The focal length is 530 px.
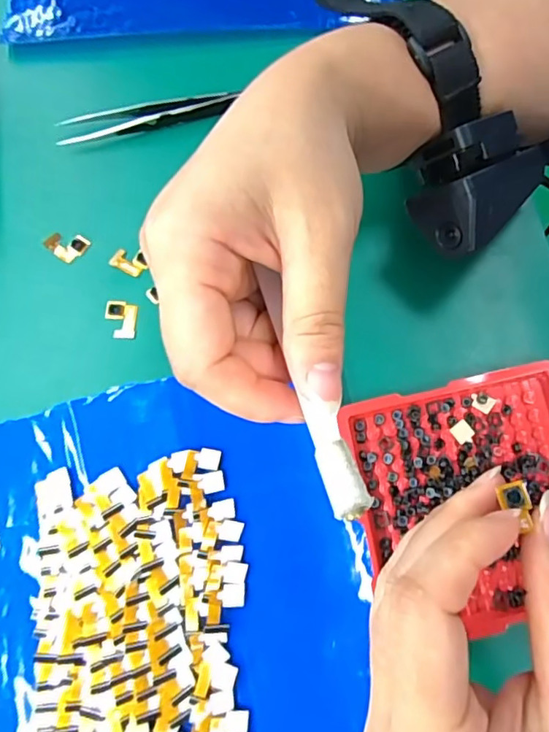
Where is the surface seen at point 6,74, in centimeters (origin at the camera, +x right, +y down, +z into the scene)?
(-14.5, -16.4, 31.5)

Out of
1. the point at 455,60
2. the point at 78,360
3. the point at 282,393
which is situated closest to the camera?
the point at 282,393

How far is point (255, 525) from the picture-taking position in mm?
242

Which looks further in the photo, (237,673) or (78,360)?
(78,360)

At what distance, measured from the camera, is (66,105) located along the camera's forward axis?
301mm

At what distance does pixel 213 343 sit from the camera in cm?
15.8

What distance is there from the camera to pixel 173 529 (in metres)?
0.25

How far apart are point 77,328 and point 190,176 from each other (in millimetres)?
138

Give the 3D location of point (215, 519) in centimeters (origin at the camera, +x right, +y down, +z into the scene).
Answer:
(-2.2, 6.4, 24.1)

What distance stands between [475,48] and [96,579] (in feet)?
0.88

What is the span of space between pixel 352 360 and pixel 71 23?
9.65 inches

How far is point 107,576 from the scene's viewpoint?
24.7 cm

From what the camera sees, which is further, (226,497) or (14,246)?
(14,246)

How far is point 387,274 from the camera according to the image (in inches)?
9.91

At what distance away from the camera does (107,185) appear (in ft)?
0.94

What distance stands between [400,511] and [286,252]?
0.423ft

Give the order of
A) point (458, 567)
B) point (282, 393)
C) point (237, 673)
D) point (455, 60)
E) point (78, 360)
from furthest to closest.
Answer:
point (78, 360), point (237, 673), point (455, 60), point (282, 393), point (458, 567)

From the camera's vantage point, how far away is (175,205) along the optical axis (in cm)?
15.3

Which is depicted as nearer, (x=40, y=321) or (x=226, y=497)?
(x=226, y=497)

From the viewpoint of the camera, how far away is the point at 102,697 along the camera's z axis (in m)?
0.24

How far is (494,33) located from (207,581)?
255 millimetres

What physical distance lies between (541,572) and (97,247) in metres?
0.24

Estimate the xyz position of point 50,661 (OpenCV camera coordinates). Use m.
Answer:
(-0.087, 0.118, 0.246)
